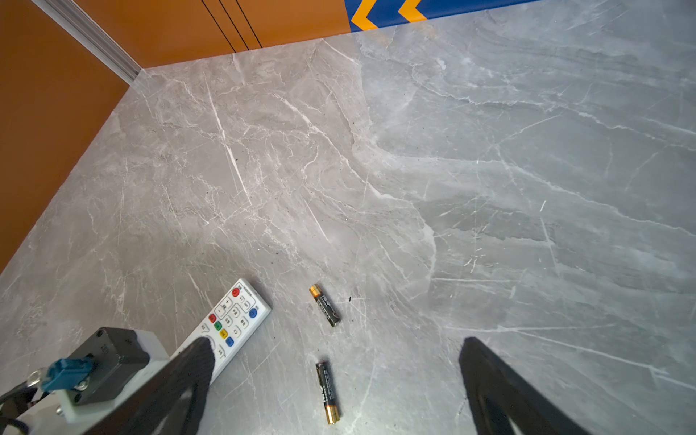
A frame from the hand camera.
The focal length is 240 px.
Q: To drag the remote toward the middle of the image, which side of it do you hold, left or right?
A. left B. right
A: B. right
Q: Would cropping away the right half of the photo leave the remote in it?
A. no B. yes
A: B. yes
